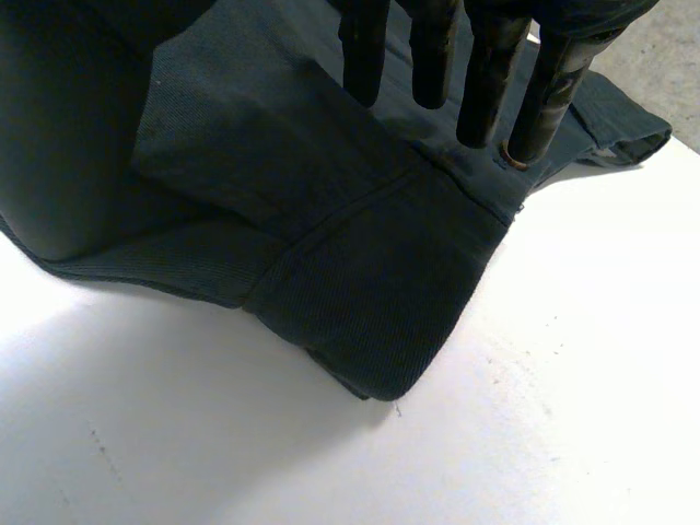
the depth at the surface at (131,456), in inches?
Looks like 3.1in.
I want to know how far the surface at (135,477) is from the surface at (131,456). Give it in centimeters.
They're about 0.4cm apart.
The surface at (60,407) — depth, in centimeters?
Approximately 7.9cm.
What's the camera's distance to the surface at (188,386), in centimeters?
Somewhere near 9.0cm.
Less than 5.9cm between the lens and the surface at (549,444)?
no
